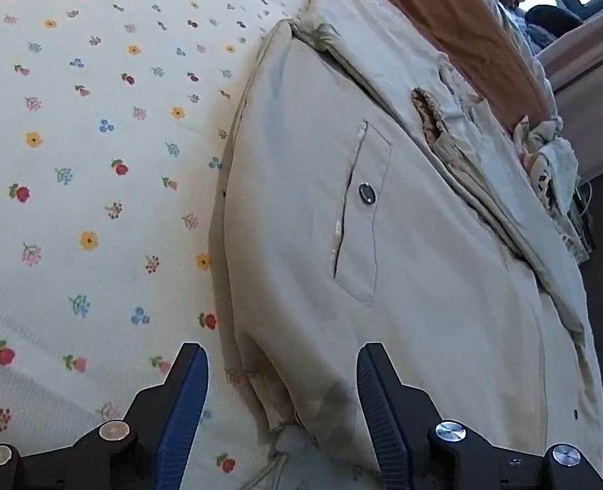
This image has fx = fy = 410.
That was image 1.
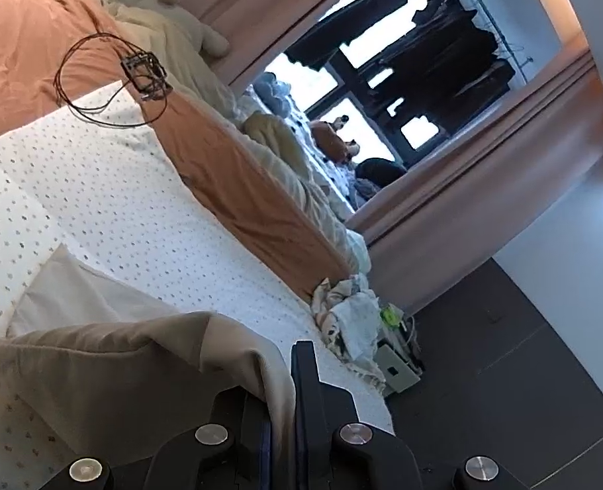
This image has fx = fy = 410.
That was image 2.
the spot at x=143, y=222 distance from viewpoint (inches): 29.9
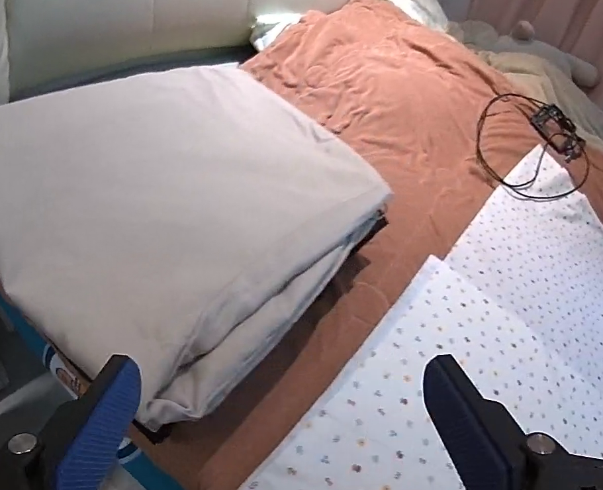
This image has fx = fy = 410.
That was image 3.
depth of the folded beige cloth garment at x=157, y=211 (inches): 10.3
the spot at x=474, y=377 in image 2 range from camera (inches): 75.5
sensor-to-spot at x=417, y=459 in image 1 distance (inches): 2.6
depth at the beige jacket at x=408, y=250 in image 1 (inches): 10.5
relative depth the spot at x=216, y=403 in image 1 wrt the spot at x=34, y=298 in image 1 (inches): 1.2
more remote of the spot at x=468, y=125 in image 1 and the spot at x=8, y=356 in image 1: spot at x=468, y=125 in image 1
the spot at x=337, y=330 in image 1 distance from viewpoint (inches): 6.9
